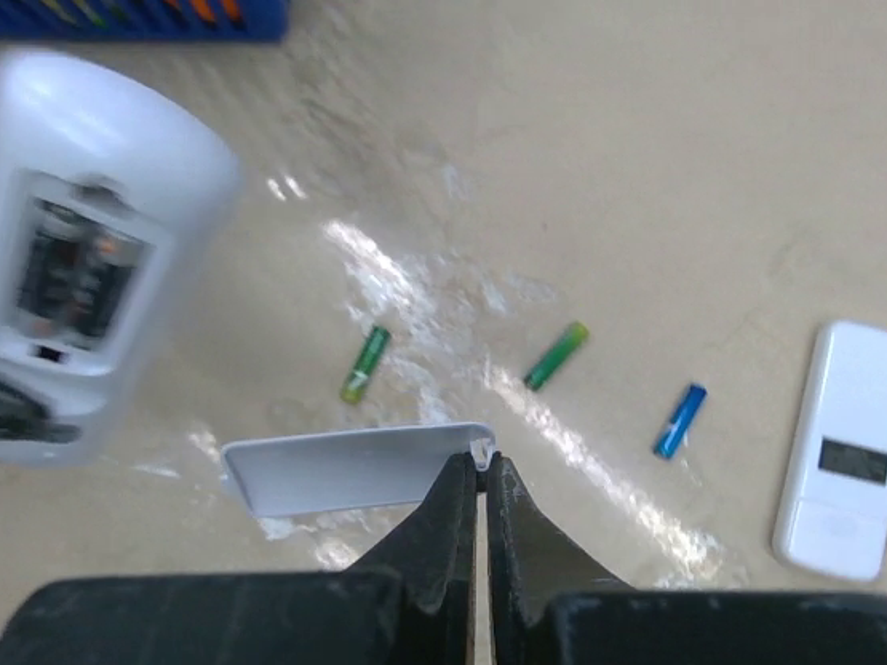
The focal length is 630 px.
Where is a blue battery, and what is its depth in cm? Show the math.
Location: (670, 440)
Edge pixels: (661, 455), (700, 388)
Apparent span = sqrt((700 - 661)^2 + (455 - 388)^2) = 78 px
True span ≈ 4.2 cm
Distance from the camera = focal length * true span / apparent span = 630 * 4.2 / 78 = 33.9 cm
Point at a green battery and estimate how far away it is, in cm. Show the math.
Location: (577, 334)
Edge pixels: (527, 386), (584, 324)
Apparent span = sqrt((584 - 527)^2 + (386 - 324)^2) = 84 px
True span ≈ 4.6 cm
Distance from the camera = focal length * true span / apparent span = 630 * 4.6 / 84 = 34.5 cm
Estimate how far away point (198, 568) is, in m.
0.331
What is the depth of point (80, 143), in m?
0.118
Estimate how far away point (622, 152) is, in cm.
35.7
